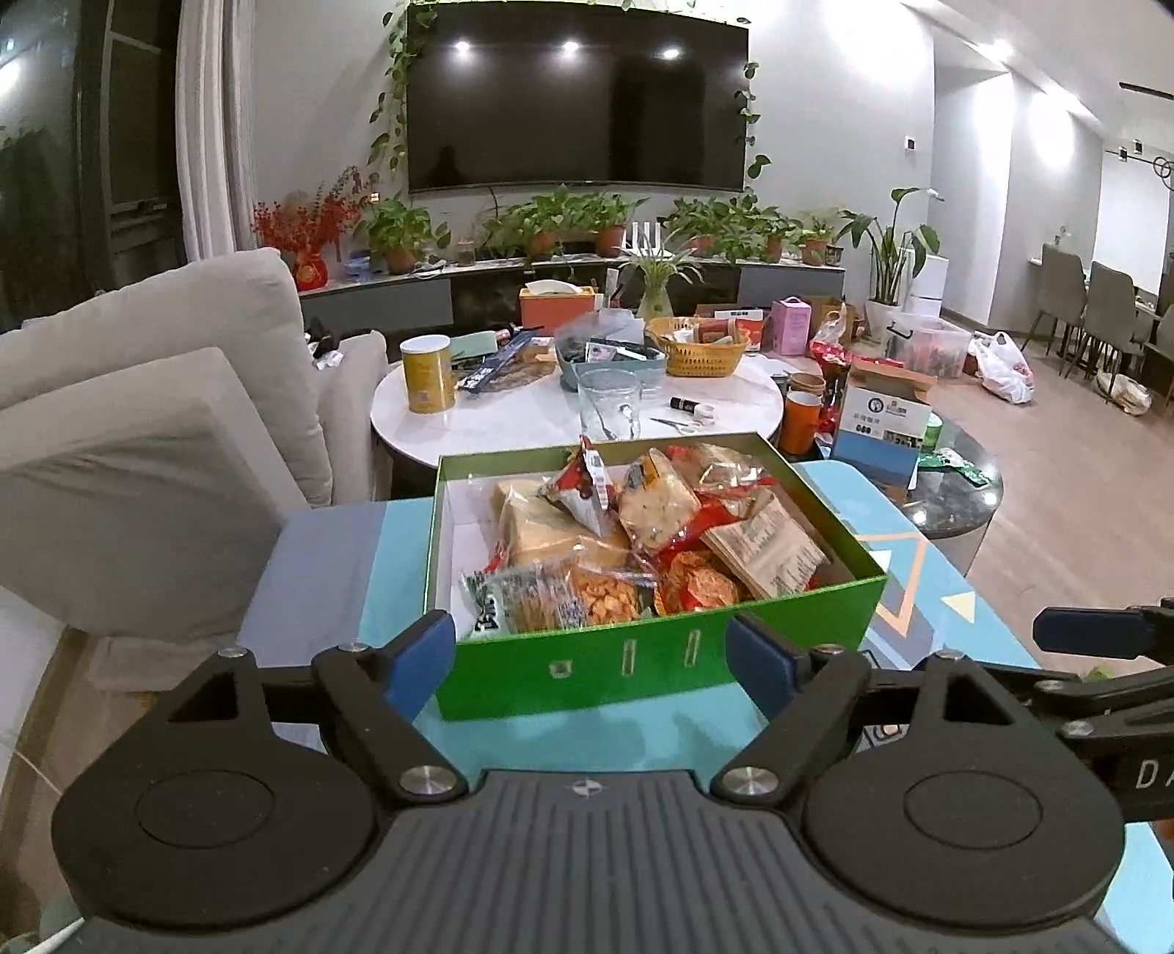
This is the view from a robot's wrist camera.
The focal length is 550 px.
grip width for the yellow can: 82 millimetres.
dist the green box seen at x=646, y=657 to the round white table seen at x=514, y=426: 615 millimetres.
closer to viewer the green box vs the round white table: The green box.
